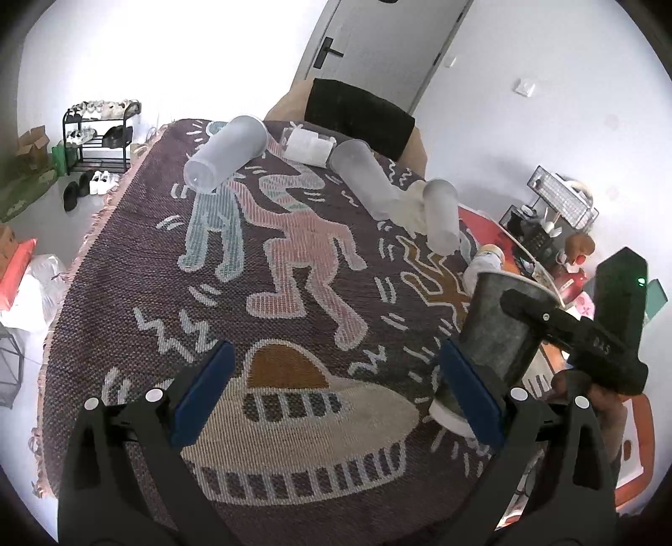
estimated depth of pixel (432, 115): 143 cm
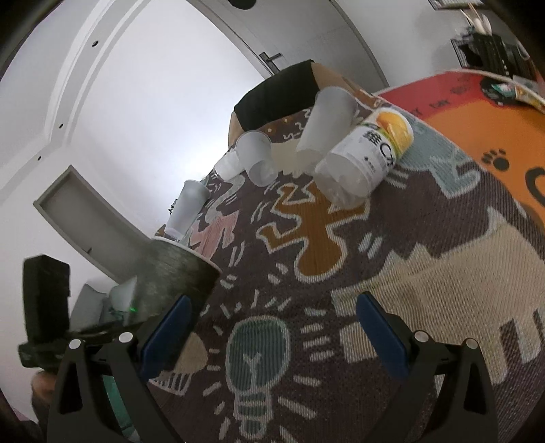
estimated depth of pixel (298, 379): 13 cm
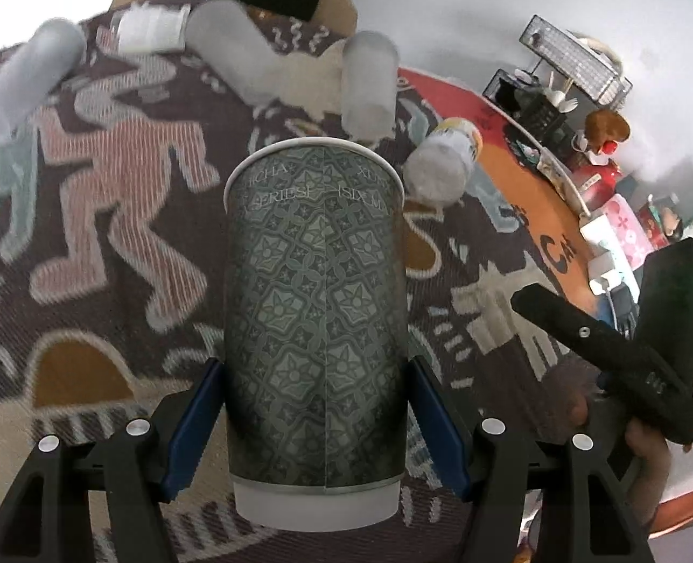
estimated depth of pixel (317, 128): 32 cm
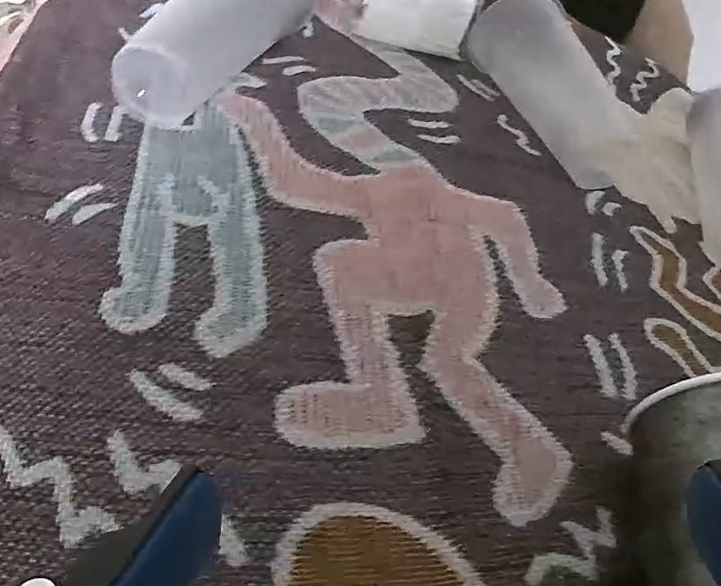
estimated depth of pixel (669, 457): 18 cm
